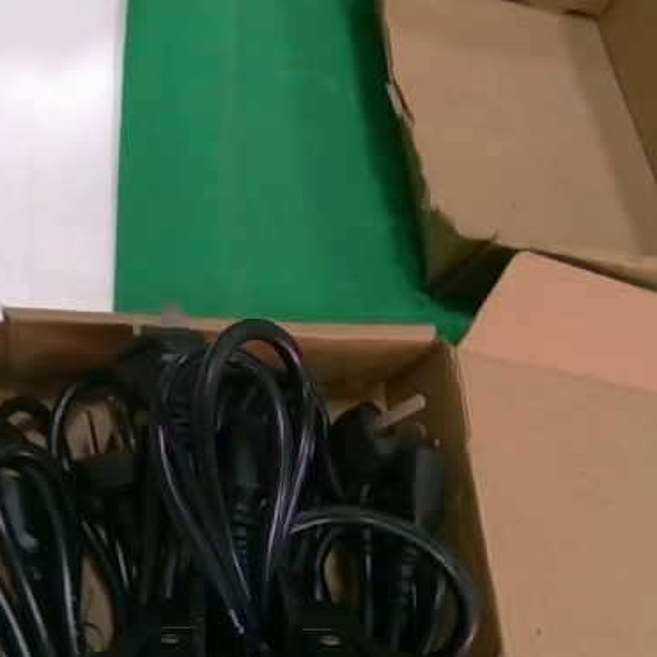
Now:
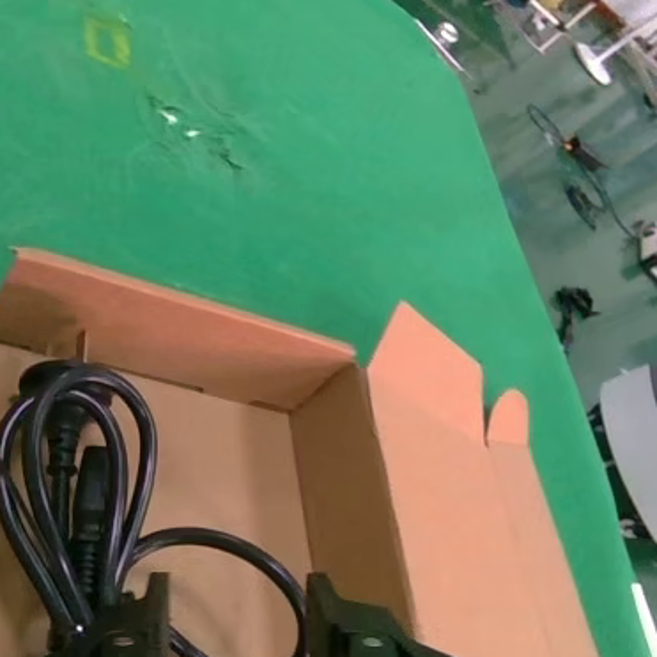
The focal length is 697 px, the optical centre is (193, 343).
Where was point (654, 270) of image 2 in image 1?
out of view
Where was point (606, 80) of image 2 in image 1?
out of view
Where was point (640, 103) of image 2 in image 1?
out of view
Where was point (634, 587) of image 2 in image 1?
out of view
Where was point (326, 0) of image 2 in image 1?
out of view
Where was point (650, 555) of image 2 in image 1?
out of view
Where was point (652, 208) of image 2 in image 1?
out of view
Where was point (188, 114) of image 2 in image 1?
out of view
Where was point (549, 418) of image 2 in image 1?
out of view
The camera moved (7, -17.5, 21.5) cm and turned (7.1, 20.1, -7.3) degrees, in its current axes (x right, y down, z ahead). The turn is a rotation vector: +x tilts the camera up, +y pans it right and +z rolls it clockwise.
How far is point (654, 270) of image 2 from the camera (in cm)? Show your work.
Match in image 1: out of view, so can't triangulate
Depth by eye ≈ 342.1 cm
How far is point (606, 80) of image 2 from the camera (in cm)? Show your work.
Match in image 1: out of view, so can't triangulate
Depth by eye ≈ 483.7 cm
